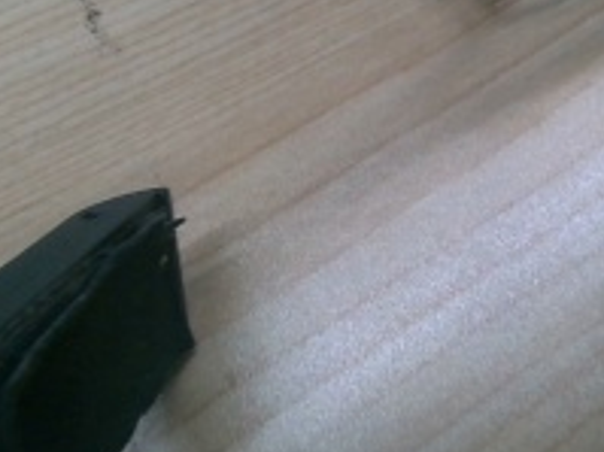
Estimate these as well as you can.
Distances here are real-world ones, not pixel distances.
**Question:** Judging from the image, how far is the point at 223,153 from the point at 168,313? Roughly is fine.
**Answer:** Straight line: 4 centimetres.

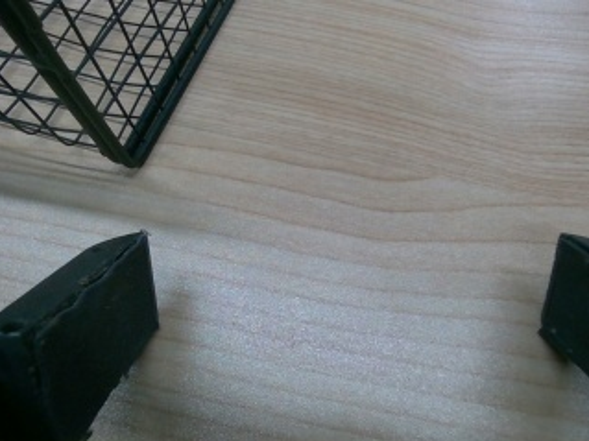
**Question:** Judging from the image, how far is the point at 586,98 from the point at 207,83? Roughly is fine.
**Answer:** Straight line: 12 centimetres.

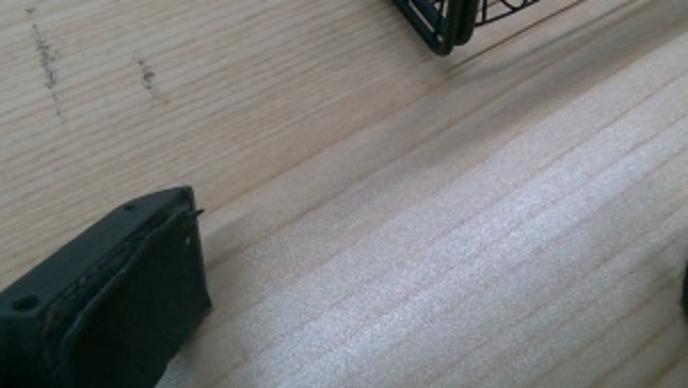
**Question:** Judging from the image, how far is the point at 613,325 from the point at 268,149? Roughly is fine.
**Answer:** Straight line: 8 centimetres.

